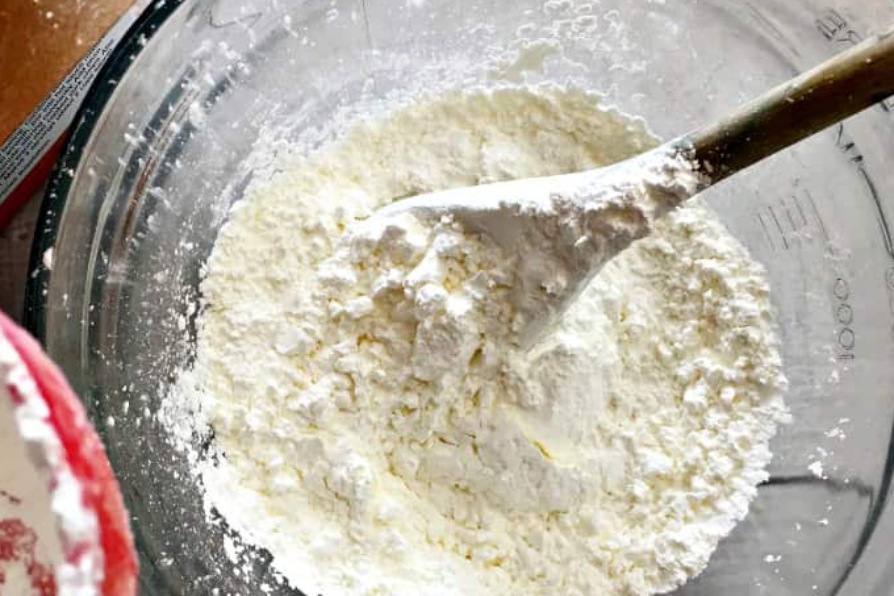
What is the distance between the camera and the powder clump located at [471, 408]? (Unit: centimetres)
=> Approximately 39.6 cm.
